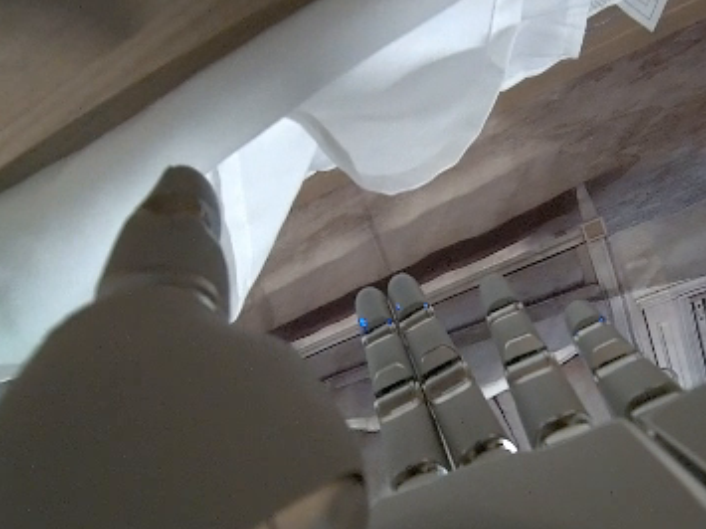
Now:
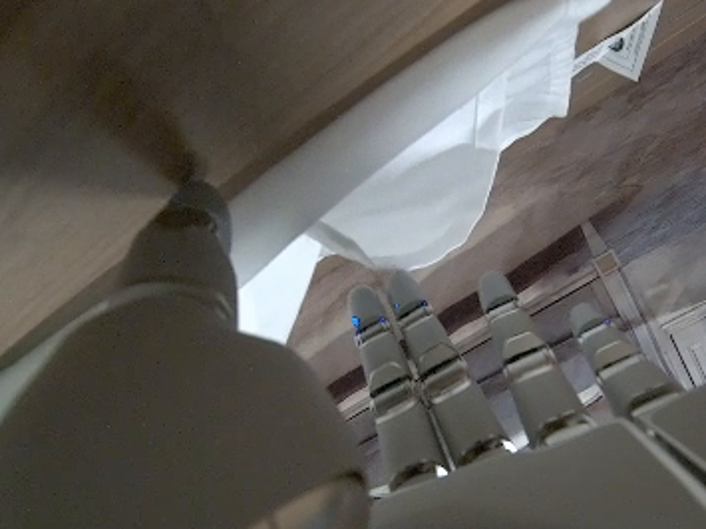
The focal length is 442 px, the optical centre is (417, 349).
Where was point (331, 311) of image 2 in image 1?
[316, 237]
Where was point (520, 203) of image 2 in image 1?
[519, 156]
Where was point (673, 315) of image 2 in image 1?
[647, 290]
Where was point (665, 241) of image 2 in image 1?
[653, 217]
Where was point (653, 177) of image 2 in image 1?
[652, 150]
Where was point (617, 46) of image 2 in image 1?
out of view
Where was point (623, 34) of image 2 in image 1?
out of view
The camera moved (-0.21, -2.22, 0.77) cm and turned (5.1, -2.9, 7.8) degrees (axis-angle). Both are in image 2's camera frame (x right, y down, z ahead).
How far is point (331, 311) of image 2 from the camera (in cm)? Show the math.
In image 1: (316, 237)
Lens distortion: small, but non-square pixels can throw off triangulation
Estimated depth ~ 75.9 cm
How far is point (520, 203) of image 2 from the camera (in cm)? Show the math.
In image 1: (519, 156)
Lens distortion: small, but non-square pixels can throw off triangulation
Estimated depth ~ 62.7 cm
